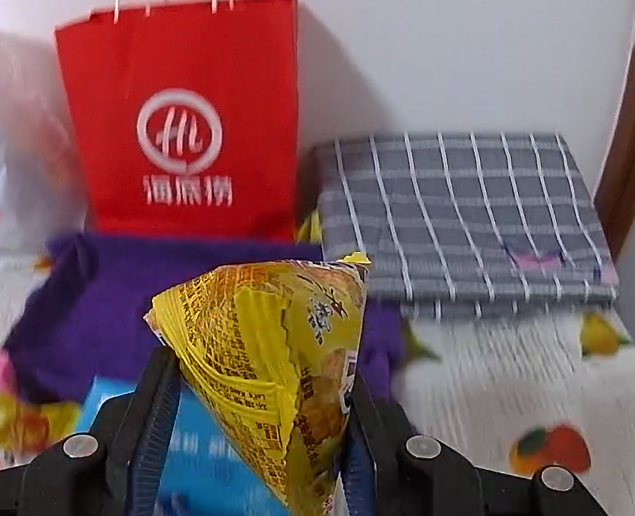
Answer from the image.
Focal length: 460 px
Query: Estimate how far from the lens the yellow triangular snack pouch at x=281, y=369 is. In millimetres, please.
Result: 85
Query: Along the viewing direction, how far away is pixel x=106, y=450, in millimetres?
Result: 73
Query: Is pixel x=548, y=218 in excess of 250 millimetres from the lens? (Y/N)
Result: Y.
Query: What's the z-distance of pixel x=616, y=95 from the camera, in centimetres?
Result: 51.0
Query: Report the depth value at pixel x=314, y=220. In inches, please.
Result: 19.6
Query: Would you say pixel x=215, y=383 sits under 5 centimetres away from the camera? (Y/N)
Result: N.
